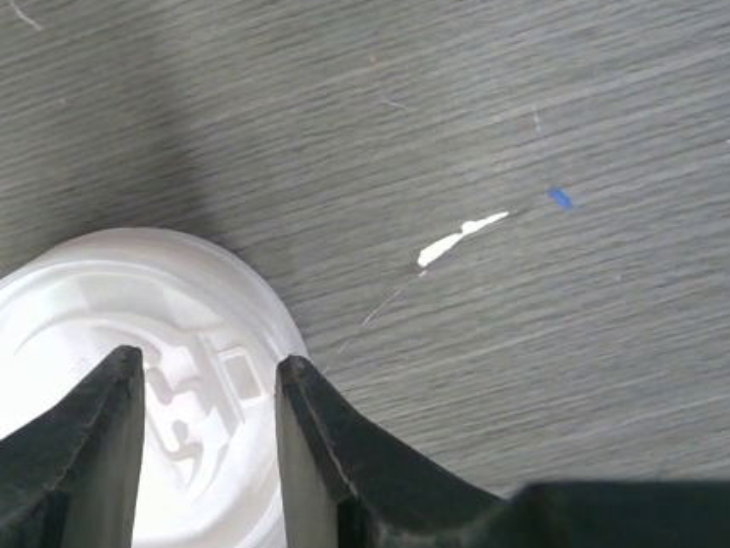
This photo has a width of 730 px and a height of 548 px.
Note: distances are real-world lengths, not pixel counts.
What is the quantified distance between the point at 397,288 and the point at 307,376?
87 mm

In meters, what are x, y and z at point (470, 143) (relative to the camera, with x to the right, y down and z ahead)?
(0.027, -0.034, 0.204)

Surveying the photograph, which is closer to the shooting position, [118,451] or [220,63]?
[118,451]

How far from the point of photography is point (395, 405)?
224mm

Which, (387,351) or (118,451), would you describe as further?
(387,351)

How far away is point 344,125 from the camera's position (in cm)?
19.8

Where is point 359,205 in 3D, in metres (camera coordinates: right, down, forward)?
(-0.002, -0.019, 0.205)

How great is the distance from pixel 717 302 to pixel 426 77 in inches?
4.15

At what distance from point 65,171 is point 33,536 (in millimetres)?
151

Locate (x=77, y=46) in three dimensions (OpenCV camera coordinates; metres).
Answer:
(-0.074, -0.059, 0.182)

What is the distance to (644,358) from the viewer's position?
0.23m

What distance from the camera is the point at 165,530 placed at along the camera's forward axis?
17.2 cm

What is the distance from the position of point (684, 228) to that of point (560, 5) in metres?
0.07

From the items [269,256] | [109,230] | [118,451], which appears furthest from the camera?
[269,256]

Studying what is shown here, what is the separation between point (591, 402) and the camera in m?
0.23

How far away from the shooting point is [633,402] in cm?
23.4

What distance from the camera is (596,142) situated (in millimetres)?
209

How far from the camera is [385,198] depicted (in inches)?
8.09

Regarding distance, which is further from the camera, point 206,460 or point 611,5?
point 611,5

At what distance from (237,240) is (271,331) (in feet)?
0.15

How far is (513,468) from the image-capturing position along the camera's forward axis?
236 mm

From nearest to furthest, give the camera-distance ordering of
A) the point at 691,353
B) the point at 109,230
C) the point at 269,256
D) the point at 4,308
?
1. the point at 4,308
2. the point at 109,230
3. the point at 269,256
4. the point at 691,353

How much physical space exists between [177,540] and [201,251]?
0.07 m
